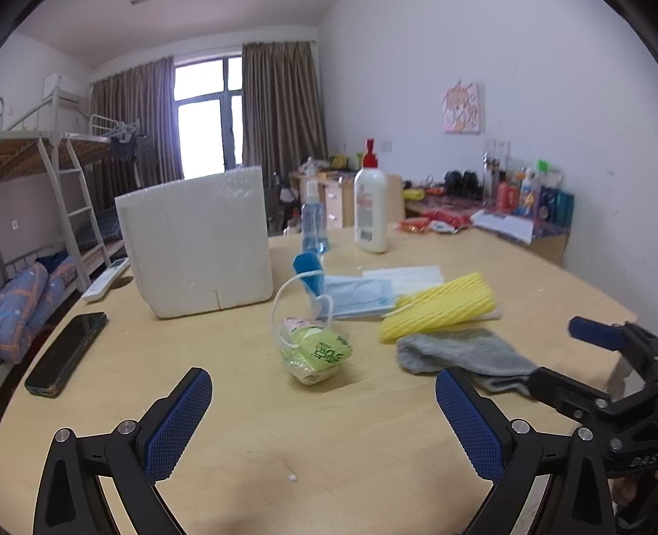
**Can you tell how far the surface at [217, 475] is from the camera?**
4.7 in

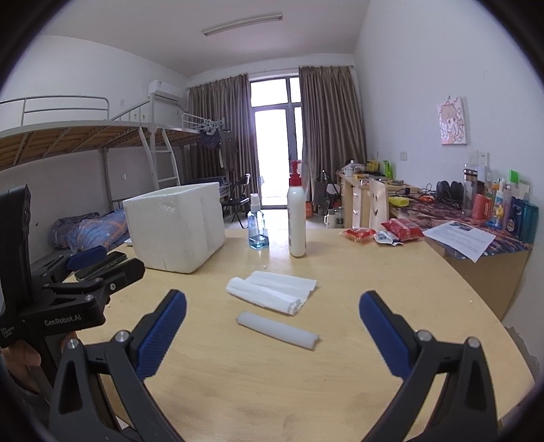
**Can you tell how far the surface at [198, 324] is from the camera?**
9.9 in

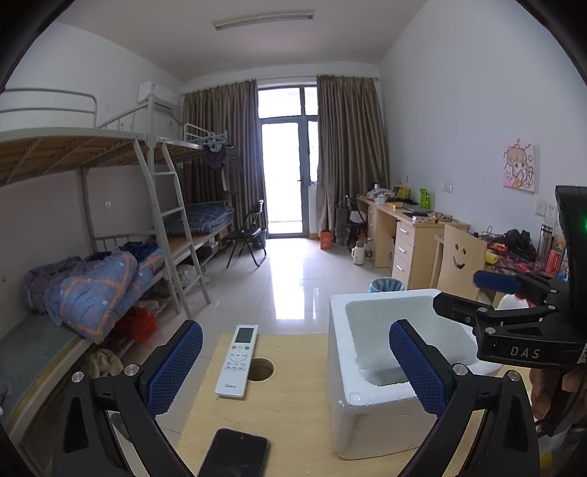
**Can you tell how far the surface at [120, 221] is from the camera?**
77.1 in

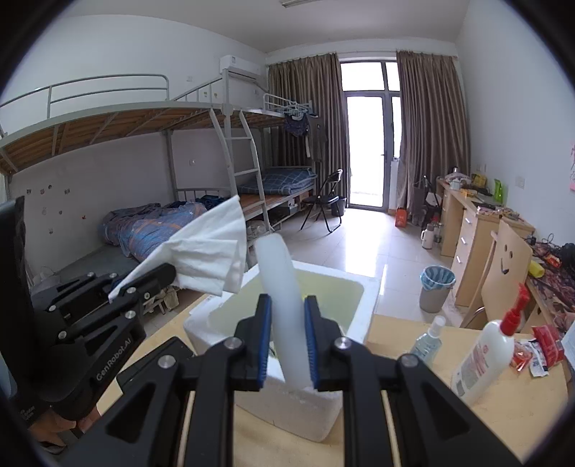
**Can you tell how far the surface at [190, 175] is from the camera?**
94.5 in

